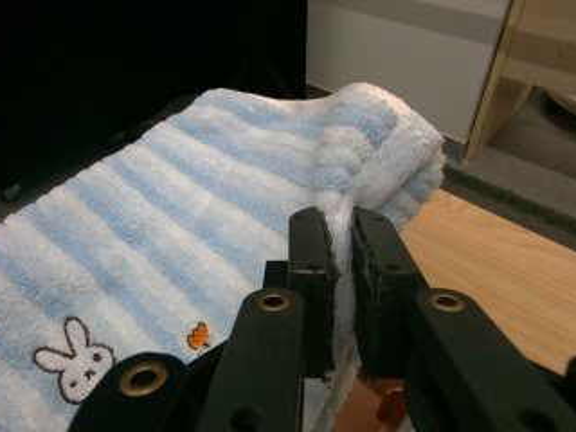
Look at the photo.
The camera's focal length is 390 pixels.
[request] Farther one, the spot at pixel column 53, row 218 or the spot at pixel column 148, row 287?
A. the spot at pixel column 148, row 287
B. the spot at pixel column 53, row 218
[reply] B
[request] Depth estimate for the spot at pixel column 206, row 301, please.
A. 8.3 cm
B. 11.7 cm
C. 16.7 cm
[reply] B
[request] What's the distance from my viewpoint to the spot at pixel column 193, row 247?
A. 36.8 cm
B. 22.4 cm
C. 13.6 cm
[reply] C
